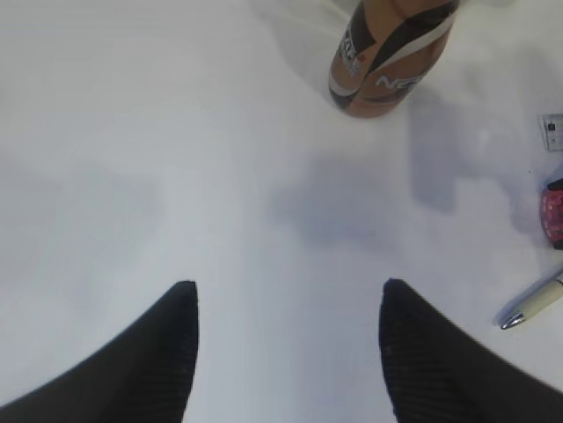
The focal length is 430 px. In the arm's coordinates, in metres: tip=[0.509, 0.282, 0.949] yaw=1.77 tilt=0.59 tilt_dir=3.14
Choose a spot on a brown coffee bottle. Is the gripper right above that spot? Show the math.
Brown coffee bottle: pixel (393, 40)
Spot straight below the gripper: (250, 297)
Gap right in the picture ≈ 0.068 m
Gap up in the picture ≈ 0.138 m
Picture right, in the arm's axes = (cos(yaw), sin(yaw)) = (cos(1.77), sin(1.77)) = (-0.198, 0.980)
Picture up, in the arm's axes = (-sin(yaw), cos(yaw)) = (-0.980, -0.198)
Move = gap right × picture right + gap up × picture up = 0.068 × (-0.198, 0.980) + 0.138 × (-0.980, -0.198) = (-0.149, 0.039) m
Goal = tip + move = (0.509, 0.282) + (-0.149, 0.039) = (0.360, 0.321) m
Distance to move = √((-0.149)² + 0.039²) = 0.154 m
Lined up (within 0.02 m)? 0.154 ≥ 0.02, so no
